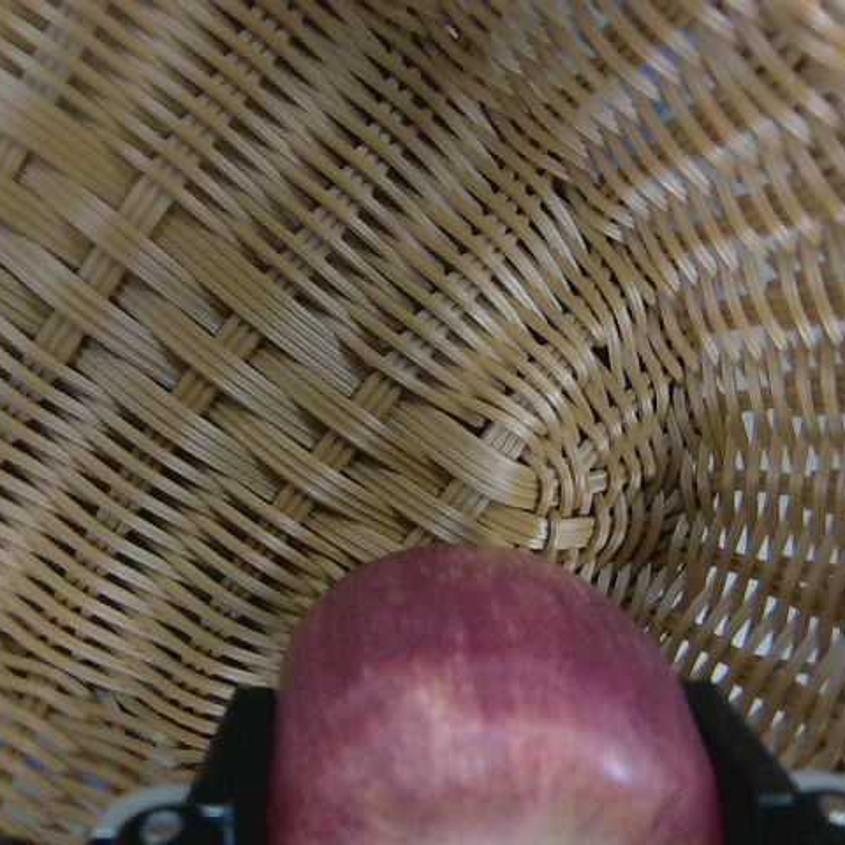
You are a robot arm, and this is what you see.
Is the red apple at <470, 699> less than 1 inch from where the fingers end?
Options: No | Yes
No
